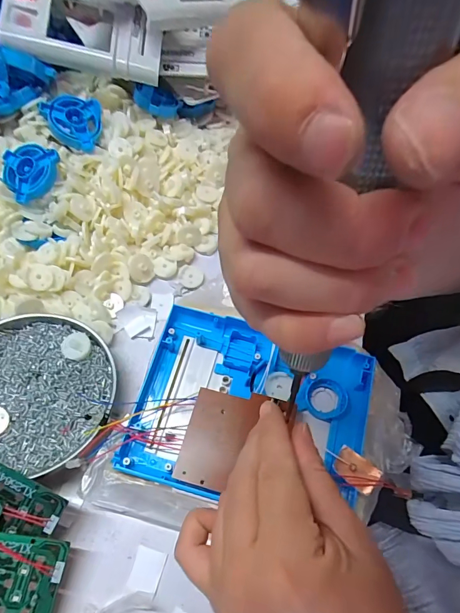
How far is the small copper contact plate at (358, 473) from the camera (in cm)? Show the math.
Edges: (340, 449), (382, 485)
Physical span ≈ 3.7 cm
Apparent span = √((382 - 340)² + (485 - 449)²) = 55 px
Focal length ≈ 370 px
Distance = focal length · physical span / apparent span = 370 · 3.7 / 55 = 24.9 cm
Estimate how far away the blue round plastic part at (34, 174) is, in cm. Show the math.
Edges: (28, 143), (28, 204)
Physical span ≈ 5.5 cm
Apparent span = 204 - 143 = 61 px
Distance = focal length · physical span / apparent span = 370 · 5.5 / 61 = 33.4 cm
